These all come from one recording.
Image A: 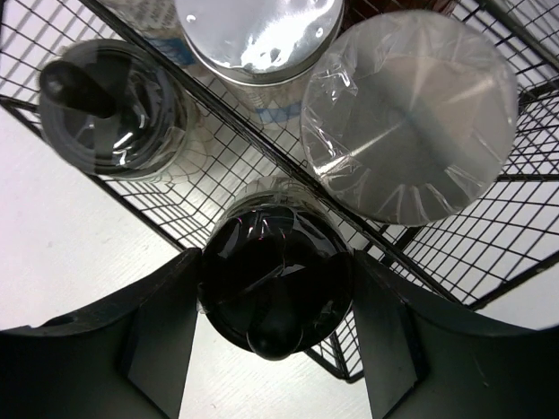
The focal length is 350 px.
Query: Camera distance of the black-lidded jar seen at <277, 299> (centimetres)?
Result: 11.9 centimetres.
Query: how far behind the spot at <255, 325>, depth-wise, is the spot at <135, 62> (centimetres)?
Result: 3.7 centimetres.
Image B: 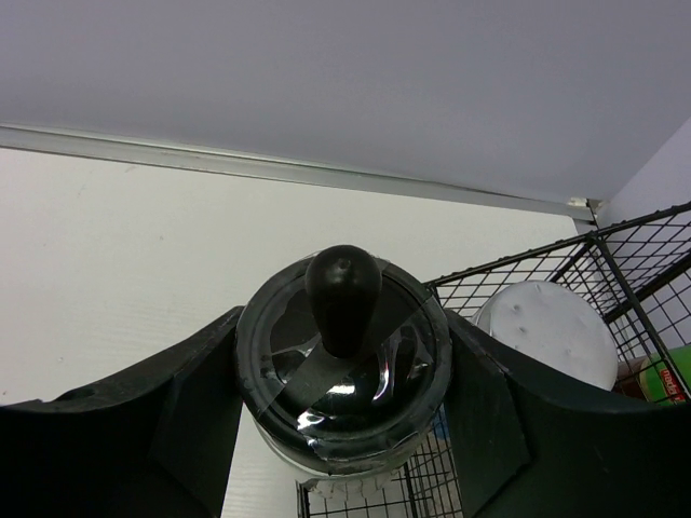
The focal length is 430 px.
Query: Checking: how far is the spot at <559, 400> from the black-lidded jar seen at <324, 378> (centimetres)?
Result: 6.1 centimetres.
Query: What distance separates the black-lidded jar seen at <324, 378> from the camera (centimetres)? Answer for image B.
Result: 11.3 centimetres.
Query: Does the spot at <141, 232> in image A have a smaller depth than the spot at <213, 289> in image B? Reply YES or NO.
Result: YES.
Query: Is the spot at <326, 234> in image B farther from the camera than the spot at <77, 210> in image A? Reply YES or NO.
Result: YES.
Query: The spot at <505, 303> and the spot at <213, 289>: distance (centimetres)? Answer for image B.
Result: 26.7 centimetres.
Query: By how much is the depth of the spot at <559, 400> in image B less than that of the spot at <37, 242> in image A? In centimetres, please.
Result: 24.2 centimetres.
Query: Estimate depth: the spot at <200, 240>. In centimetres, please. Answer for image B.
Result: 40.2 centimetres.
